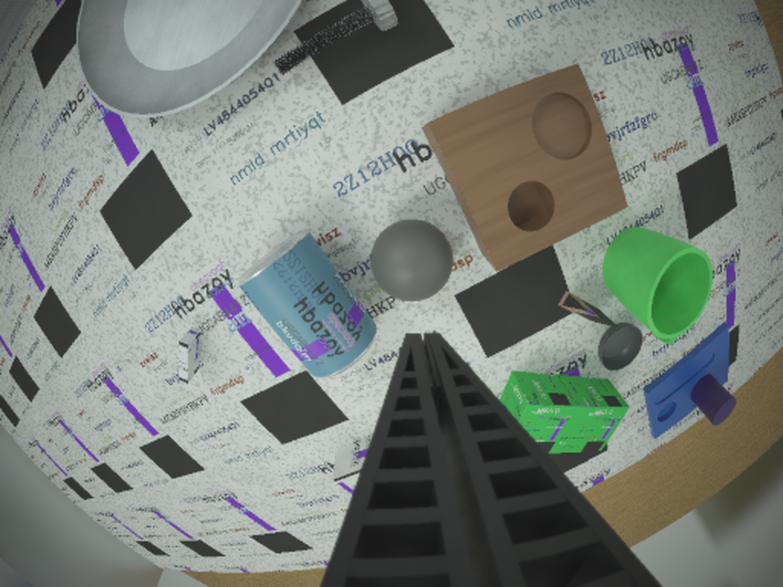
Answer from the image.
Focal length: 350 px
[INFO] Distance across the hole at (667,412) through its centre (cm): 3.9
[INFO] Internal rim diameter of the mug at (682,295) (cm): 8.0
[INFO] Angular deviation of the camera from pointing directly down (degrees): 24
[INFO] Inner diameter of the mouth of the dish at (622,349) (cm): 5.8
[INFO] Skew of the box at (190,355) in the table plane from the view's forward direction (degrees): 20
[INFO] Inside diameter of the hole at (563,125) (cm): 5.2
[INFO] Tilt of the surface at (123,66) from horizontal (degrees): 23
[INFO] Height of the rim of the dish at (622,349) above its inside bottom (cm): 1.8
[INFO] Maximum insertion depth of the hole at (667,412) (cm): 1.0
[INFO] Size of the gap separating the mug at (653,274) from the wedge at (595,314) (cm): 1.9
